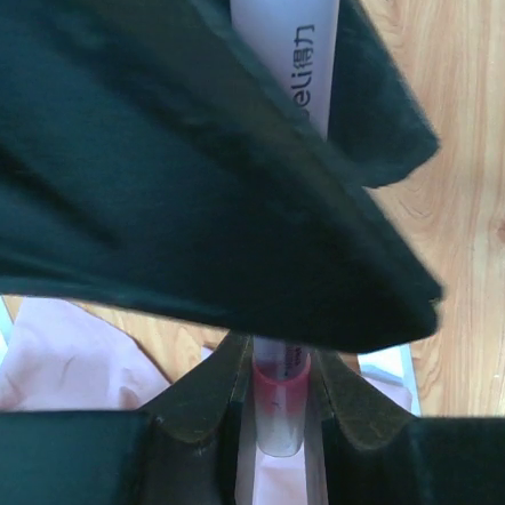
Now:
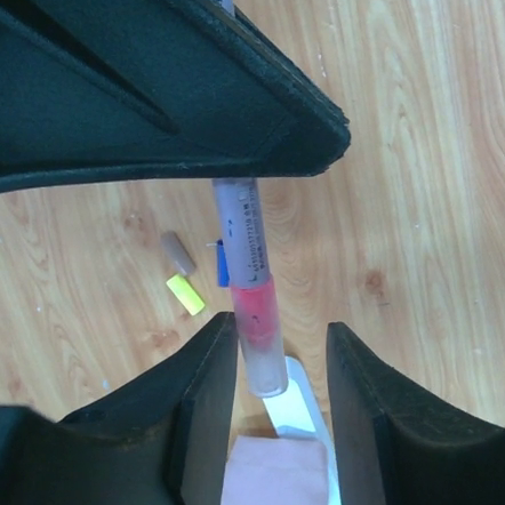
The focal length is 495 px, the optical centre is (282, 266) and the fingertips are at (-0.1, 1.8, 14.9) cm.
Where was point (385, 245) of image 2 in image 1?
out of view
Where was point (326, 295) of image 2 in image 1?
[447, 234]
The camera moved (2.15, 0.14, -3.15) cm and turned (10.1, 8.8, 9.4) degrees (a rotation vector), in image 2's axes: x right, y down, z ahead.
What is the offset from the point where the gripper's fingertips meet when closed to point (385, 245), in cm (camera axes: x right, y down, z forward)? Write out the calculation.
In image 1: out of view, so can't triangulate
Depth by eye ≈ 29.7 cm
Right of the camera = (x − centre x) × depth ÷ focal length = (385 − 282) × 29.7 ÷ 495 = 6.2 cm
Down from the camera = (y − centre y) × depth ÷ focal length = (245 − 266) × 29.7 ÷ 495 = -1.3 cm
From the fingertips = (right, down, depth) − fingertips = (6.2, -1.3, 29.7) − (-0.1, 1.8, 14.9) = (6.3, -3.1, 14.8) cm
If I closed now, would that point be between the fingertips? no
